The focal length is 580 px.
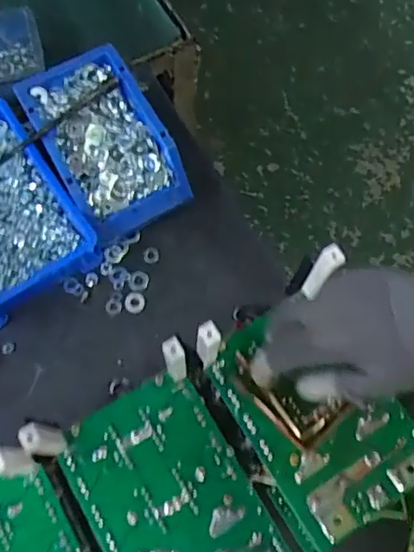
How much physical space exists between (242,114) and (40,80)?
37.54 inches

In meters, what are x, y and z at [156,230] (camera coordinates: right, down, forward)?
(-0.054, -0.048, 0.604)

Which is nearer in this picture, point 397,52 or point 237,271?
point 237,271

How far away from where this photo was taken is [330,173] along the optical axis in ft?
4.695

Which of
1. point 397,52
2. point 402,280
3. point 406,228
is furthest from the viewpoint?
point 397,52

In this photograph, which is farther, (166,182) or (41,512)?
(166,182)

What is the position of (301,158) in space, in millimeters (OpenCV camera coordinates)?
(234, -293, 1434)

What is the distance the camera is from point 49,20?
66.8 cm

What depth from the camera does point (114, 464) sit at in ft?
1.381

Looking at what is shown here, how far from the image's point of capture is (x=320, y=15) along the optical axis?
5.033ft

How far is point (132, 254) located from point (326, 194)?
895 mm

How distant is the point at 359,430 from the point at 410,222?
1.059m

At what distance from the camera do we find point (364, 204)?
1412 millimetres

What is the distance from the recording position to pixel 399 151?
1.452 metres

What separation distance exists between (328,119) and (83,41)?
2.964 ft

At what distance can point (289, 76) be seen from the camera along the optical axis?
1490 millimetres

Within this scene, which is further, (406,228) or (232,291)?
(406,228)

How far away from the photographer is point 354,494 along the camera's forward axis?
0.417 meters

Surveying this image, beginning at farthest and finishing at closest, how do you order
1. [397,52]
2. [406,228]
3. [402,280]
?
1. [397,52]
2. [406,228]
3. [402,280]

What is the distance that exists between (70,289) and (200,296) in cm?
13.4

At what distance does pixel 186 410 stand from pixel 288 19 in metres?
1.360

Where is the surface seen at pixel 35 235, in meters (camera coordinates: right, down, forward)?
(-0.178, -0.042, 0.595)

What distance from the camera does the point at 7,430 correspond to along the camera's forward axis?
553mm
